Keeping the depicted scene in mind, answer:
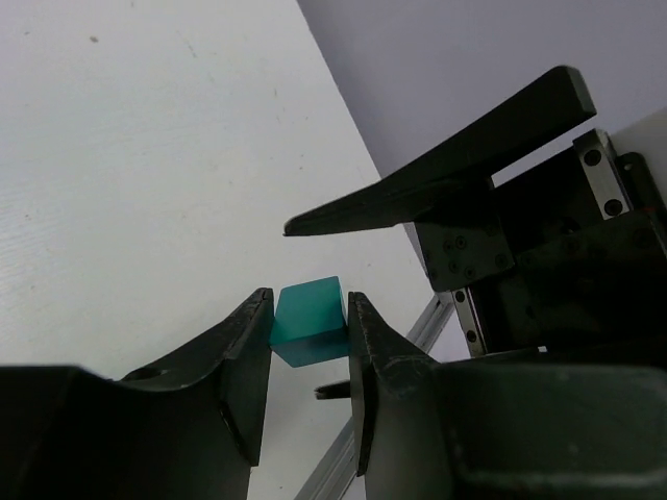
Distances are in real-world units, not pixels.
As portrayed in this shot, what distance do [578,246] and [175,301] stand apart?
0.319 m

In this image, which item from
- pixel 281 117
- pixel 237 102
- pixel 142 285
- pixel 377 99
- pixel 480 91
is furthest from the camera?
pixel 377 99

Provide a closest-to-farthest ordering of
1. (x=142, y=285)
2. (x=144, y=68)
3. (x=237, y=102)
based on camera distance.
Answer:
1. (x=142, y=285)
2. (x=144, y=68)
3. (x=237, y=102)

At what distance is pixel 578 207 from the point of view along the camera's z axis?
6.33 inches

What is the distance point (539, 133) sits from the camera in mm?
142

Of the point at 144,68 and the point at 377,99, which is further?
the point at 377,99

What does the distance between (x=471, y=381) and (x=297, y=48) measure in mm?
676

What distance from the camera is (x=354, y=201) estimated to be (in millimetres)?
169

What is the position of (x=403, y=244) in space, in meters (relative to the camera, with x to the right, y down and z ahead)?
(0.135, -0.017, 0.708)

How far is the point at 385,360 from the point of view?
8.0cm

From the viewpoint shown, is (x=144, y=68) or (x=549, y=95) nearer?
(x=549, y=95)

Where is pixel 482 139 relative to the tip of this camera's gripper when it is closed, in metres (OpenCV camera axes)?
(0.064, -0.060, 0.004)

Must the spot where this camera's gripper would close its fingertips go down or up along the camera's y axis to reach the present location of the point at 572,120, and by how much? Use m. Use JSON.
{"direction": "up", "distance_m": 0.062}

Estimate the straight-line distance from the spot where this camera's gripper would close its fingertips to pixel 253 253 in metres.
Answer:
0.311

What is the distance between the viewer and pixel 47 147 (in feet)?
1.052

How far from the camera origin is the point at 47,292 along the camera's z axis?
0.295m

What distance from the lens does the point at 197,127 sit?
439 mm

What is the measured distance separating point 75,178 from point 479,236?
0.315 meters

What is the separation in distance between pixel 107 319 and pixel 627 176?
340mm

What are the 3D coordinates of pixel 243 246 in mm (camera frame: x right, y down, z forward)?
(-89, -8, 444)

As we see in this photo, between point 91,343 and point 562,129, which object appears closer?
point 562,129

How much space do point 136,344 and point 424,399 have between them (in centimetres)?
34.7

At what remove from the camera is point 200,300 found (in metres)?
0.387

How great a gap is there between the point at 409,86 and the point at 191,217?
0.465m

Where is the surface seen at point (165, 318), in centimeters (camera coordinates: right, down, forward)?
(-14.0, 5.6, 35.7)

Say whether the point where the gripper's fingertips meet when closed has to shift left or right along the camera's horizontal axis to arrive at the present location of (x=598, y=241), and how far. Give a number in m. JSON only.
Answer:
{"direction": "right", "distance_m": 0.102}

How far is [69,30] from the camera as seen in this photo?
14.13 inches
